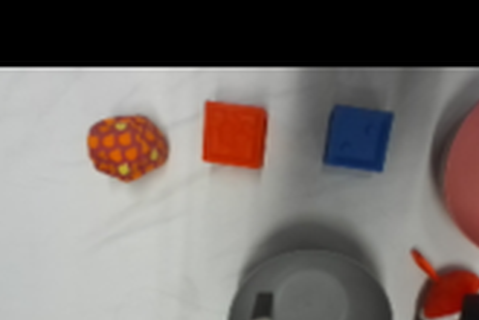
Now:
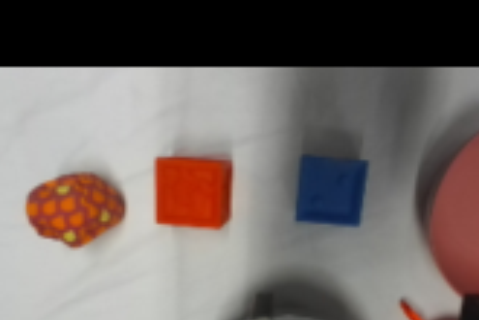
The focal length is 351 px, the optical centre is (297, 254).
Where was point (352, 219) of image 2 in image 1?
[376, 165]
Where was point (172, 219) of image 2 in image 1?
[217, 158]
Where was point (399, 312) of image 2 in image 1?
[410, 260]
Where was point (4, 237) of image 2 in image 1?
[56, 174]
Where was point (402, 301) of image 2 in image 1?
[413, 250]
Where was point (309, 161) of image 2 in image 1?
[340, 111]
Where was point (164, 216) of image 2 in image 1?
[209, 155]
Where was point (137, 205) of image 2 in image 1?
[180, 148]
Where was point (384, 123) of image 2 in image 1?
[406, 83]
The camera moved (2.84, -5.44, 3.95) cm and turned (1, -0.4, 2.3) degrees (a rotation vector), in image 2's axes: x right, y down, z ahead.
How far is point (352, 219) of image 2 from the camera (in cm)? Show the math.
In image 1: (376, 165)
Lens distortion: small
Without the rotation = (376, 165) rotated by (-1, 0.4, -2.3) degrees = (375, 168)
Disparity in y = 168 − 219 = -51 px
Pixels from centre = 168 − 254 = -86 px
Depth = (focal length × move down − pixels from centre × move ahead) ÷ disparity = (351 × (-5.44) − (-86) × 3.95) ÷ (-51) = (-1909.44 − (-339.7)) ÷ (-51) = -1569.74 ÷ (-51) = 30.8 cm
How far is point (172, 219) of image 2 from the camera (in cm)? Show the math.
In image 1: (217, 158)
Lens distortion: small
Without the rotation = (217, 158) rotated by (-1, 0.4, -2.3) degrees = (216, 168)
Disparity in y = 168 − 219 = -51 px
Pixels from centre = 168 − 254 = -86 px
Depth = (focal length × move down − pixels from centre × move ahead) ÷ disparity = (351 × (-5.44) − (-86) × 3.95) ÷ (-51) = (-1909.44 − (-339.7)) ÷ (-51) = -1569.74 ÷ (-51) = 30.8 cm
